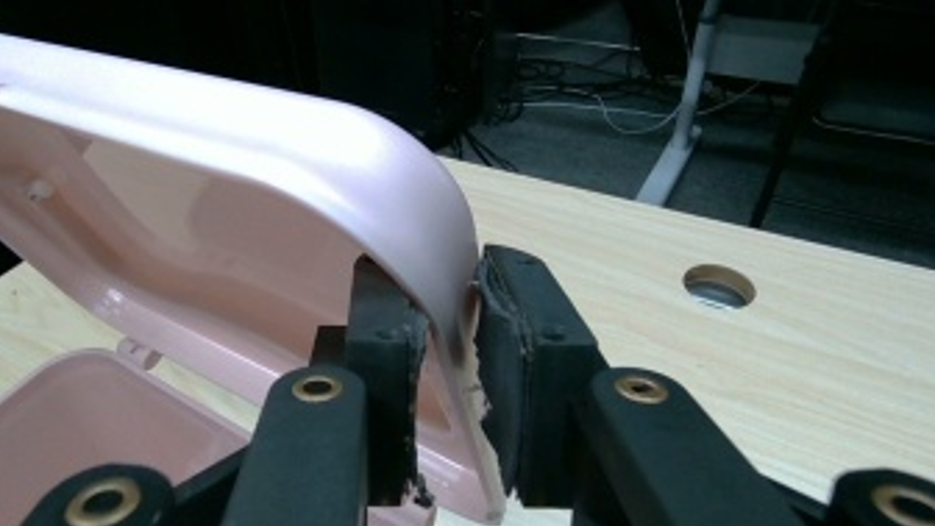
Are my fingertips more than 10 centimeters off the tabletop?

Yes.

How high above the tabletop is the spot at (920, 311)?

Its height is 0.0 centimeters.

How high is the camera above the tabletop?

It's 31.8 centimeters up.

